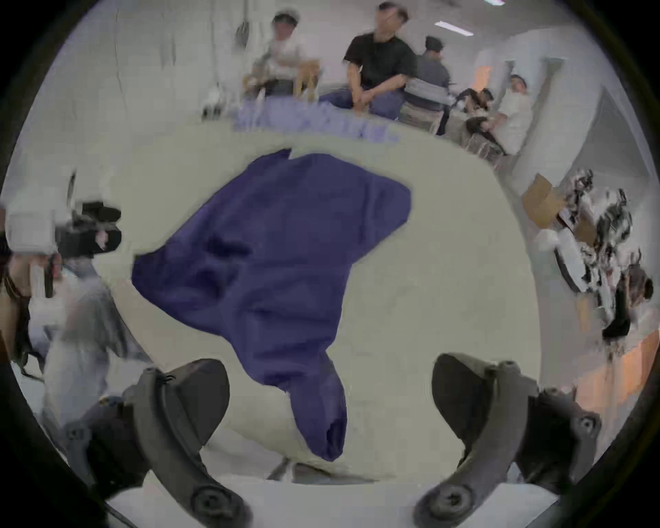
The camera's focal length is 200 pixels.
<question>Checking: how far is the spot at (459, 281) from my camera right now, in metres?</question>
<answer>0.300</answer>
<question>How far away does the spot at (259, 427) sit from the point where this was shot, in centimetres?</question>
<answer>17.1</answer>
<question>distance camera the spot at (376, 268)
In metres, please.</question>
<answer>0.308</answer>
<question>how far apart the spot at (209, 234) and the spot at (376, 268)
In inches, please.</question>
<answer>11.4</answer>
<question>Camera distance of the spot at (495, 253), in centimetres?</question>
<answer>34.3</answer>
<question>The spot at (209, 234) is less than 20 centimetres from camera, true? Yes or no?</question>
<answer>no</answer>
